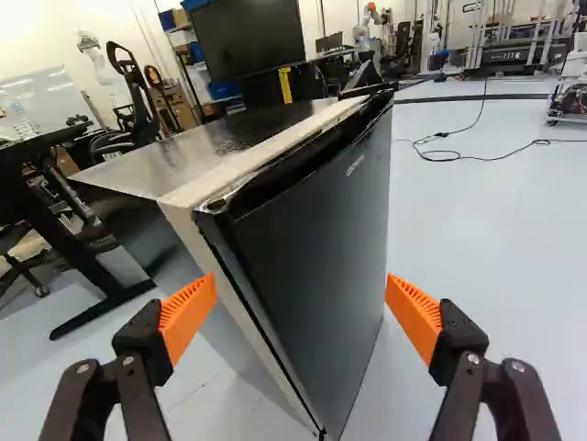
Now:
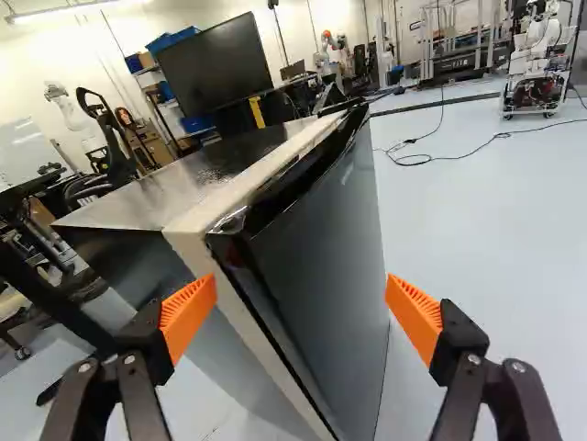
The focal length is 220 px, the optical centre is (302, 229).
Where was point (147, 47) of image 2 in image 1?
[182, 4]
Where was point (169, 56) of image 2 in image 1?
[202, 16]
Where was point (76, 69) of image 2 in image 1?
[111, 19]
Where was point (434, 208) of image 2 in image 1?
[452, 209]
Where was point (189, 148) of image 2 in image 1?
[213, 115]
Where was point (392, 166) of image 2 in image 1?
[417, 160]
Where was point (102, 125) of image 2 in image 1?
[129, 82]
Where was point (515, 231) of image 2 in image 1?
[532, 246]
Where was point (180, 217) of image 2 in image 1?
[176, 189]
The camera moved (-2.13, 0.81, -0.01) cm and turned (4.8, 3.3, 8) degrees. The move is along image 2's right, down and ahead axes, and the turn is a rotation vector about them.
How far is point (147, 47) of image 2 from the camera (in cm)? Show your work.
Same point in image 1: (182, 4)
Lens distortion: too large to triangulate
Depth by eye ≈ 314.3 cm
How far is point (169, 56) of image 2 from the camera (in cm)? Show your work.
Same point in image 1: (202, 16)
Lens distortion: too large to triangulate
Depth by eye ≈ 315.4 cm
